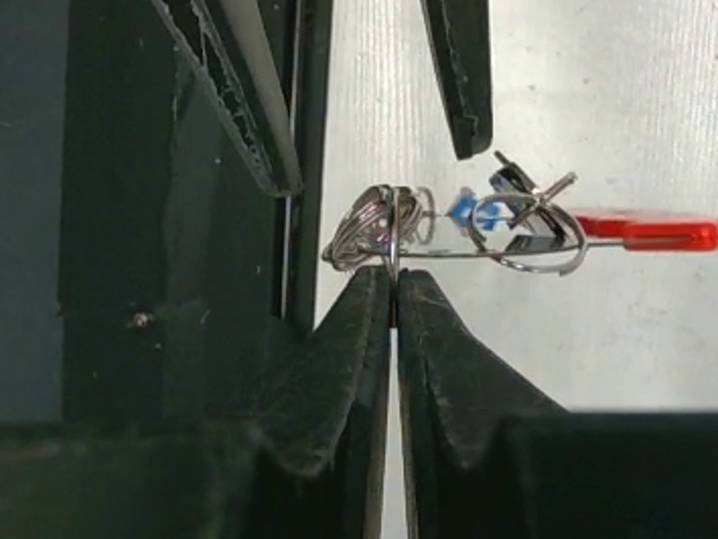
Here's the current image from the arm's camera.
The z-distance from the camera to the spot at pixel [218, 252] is 44.7cm.
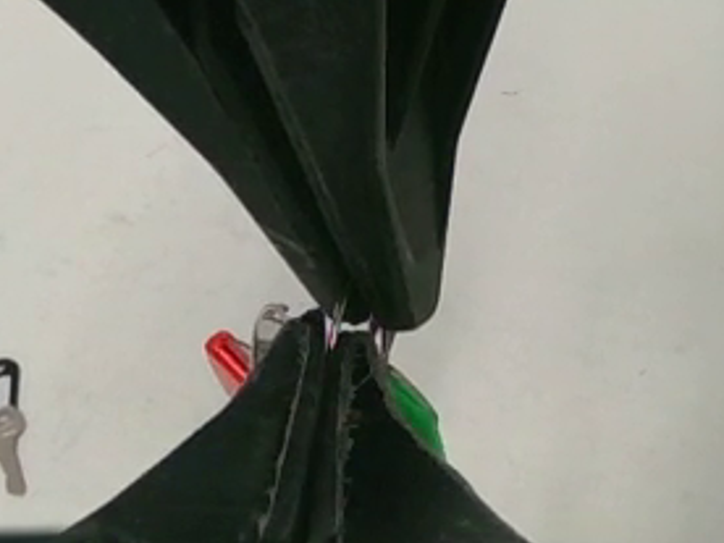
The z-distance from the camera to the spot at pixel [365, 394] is 11.5cm.
